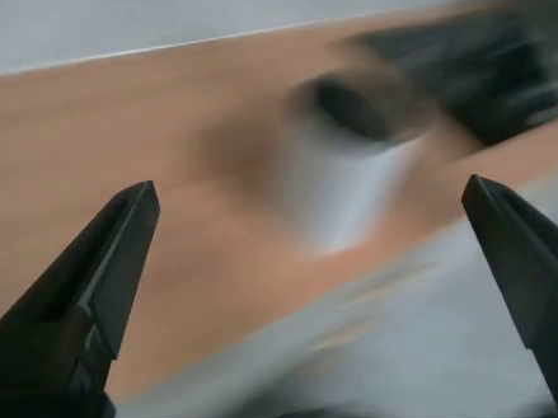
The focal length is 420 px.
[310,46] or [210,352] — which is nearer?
[210,352]

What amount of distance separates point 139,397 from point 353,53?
879mm

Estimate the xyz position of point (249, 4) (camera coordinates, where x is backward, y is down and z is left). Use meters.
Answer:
(-0.894, -0.445, 0.062)

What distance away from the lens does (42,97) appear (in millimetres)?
670

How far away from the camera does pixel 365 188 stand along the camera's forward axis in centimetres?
49.6

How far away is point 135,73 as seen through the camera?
30.06 inches

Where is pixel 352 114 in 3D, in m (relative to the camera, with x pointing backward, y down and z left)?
(-0.499, -0.114, -0.090)

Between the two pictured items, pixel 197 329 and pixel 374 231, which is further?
pixel 374 231

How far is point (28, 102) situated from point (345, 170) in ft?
1.731

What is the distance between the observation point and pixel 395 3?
118.6 centimetres

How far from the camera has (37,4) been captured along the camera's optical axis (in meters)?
0.663

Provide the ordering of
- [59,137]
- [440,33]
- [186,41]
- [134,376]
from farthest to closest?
1. [440,33]
2. [186,41]
3. [59,137]
4. [134,376]

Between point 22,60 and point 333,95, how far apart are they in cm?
56.7

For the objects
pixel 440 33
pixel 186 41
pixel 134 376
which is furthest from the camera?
pixel 440 33

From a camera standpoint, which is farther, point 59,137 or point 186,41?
point 186,41

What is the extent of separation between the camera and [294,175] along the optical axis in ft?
1.603

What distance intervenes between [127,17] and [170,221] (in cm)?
43.9

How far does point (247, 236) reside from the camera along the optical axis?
0.596m

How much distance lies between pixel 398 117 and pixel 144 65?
0.513 meters

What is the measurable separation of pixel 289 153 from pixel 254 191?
0.178 meters

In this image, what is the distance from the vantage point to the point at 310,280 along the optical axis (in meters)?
0.580

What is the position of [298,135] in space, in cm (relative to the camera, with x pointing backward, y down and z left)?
(-45.2, -8.1, -2.2)

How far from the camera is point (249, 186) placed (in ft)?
2.157
